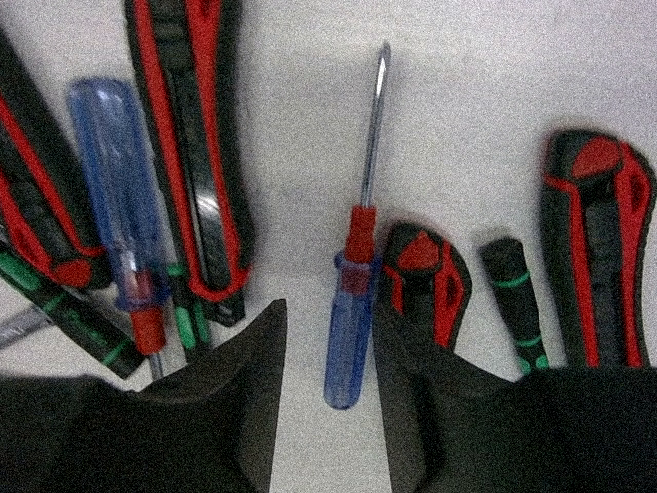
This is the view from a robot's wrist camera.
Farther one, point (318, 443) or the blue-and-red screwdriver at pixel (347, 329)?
It's point (318, 443).
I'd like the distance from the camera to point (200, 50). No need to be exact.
About 14cm from the camera.
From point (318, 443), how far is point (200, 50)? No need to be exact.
Around 20cm.
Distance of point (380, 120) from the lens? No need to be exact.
Close to 16cm.
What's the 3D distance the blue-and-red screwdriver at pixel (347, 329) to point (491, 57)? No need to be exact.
I'd say 12cm.
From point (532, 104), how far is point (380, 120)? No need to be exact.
6cm
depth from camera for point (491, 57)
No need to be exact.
15cm, roughly.
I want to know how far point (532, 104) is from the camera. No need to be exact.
That's 16cm.
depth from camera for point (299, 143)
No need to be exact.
Its depth is about 17cm.
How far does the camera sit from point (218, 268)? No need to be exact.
It's about 17cm away.
